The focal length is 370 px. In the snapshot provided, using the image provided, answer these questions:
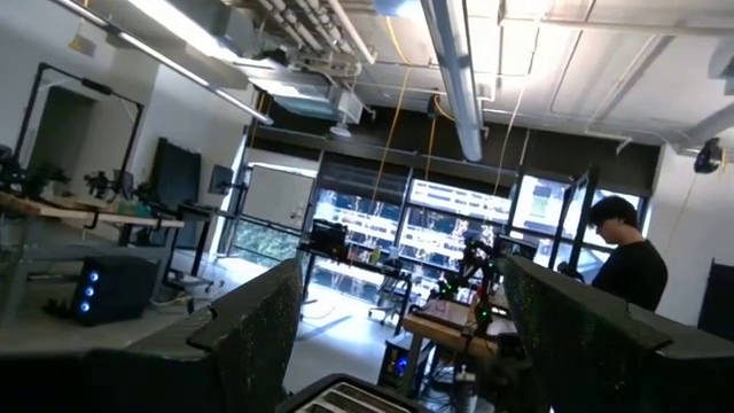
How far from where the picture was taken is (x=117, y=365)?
0.131ft

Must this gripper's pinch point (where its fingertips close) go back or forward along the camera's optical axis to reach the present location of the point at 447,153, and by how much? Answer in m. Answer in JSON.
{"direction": "forward", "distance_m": 4.805}

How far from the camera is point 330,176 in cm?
516.6

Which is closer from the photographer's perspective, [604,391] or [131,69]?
[604,391]

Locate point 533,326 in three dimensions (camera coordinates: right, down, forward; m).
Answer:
(0.039, 0.028, 0.089)

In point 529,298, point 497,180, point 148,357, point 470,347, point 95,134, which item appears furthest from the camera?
point 497,180

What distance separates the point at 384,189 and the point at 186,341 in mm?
4972

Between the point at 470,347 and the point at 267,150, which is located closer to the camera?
the point at 470,347

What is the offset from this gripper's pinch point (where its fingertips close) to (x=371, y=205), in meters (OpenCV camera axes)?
(-0.005, -0.078, 4.906)

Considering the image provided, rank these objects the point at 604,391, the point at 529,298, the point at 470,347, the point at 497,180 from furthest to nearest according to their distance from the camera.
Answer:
the point at 497,180, the point at 470,347, the point at 529,298, the point at 604,391

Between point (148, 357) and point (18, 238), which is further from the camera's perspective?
point (18, 238)

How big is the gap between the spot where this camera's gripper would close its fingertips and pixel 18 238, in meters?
3.346

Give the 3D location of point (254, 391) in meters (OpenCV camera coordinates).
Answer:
(-0.023, 0.036, 0.073)

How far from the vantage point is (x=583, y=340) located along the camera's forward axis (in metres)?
0.072

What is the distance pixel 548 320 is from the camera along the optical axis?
83 mm

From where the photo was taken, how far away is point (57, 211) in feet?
7.654

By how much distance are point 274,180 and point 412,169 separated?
1903mm

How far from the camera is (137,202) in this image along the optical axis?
125.52 inches

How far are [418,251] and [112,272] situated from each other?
10.726 ft

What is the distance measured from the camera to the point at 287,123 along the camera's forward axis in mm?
5338

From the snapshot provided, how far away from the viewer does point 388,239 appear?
490.3cm

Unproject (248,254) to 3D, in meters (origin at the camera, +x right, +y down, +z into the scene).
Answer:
(-1.664, 0.596, 5.051)

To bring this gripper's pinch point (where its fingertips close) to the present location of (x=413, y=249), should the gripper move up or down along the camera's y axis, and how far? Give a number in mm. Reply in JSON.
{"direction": "down", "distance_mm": 489}

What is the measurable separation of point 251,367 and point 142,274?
11.568 feet

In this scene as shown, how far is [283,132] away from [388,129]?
4.920 feet

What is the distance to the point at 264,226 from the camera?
16.622ft

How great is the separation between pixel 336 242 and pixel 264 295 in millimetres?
4415
